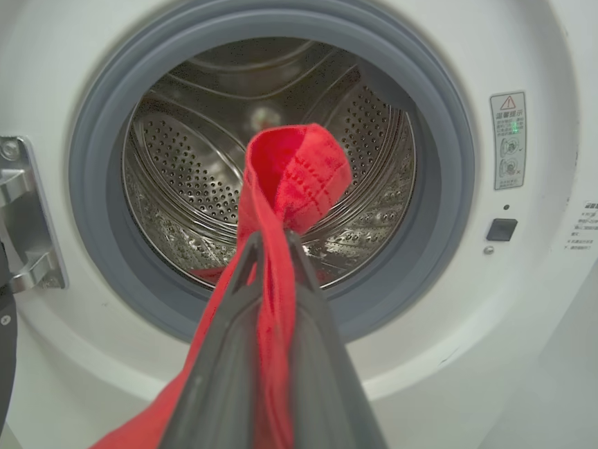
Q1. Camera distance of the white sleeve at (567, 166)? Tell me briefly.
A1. I don't see a white sleeve.

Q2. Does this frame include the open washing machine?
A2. yes

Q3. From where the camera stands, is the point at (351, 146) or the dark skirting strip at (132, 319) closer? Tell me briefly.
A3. I don't see any dark skirting strip in this image.

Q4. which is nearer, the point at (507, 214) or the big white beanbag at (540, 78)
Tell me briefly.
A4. No big white beanbag in view, so I can't say.

